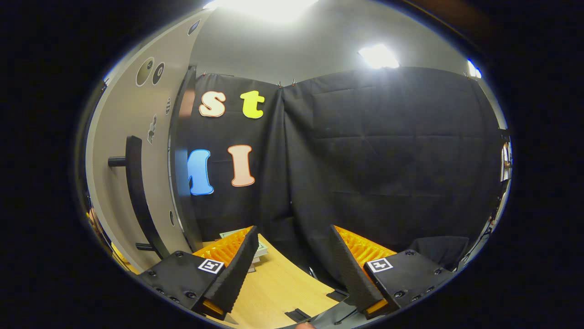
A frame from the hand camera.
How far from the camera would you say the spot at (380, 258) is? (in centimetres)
6.3 cm

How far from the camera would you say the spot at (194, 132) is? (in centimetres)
66.7 cm

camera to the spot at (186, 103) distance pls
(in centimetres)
35.9 cm

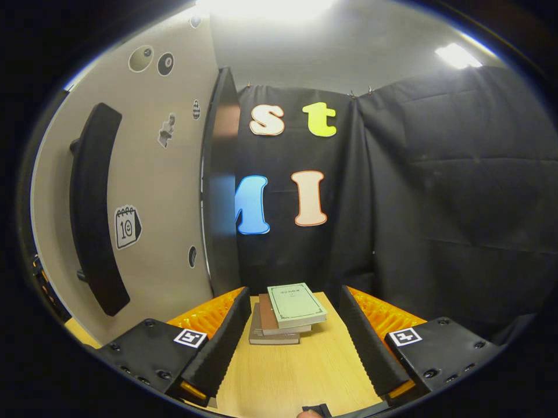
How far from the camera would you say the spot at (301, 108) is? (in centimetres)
86.5 cm

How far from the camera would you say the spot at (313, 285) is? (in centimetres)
83.1 cm

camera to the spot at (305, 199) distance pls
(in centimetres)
83.5 cm

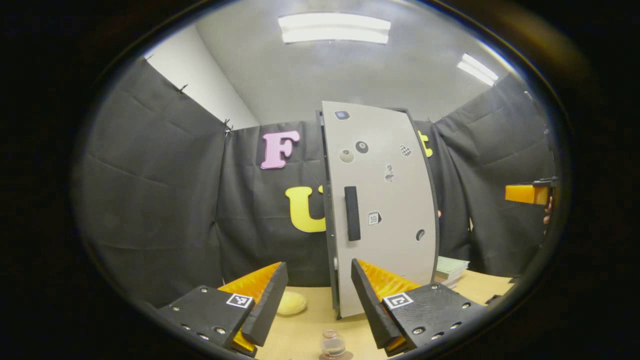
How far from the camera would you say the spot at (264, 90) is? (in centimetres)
210.8 cm

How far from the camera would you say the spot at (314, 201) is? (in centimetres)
99.2 cm

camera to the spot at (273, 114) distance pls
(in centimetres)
277.0 cm

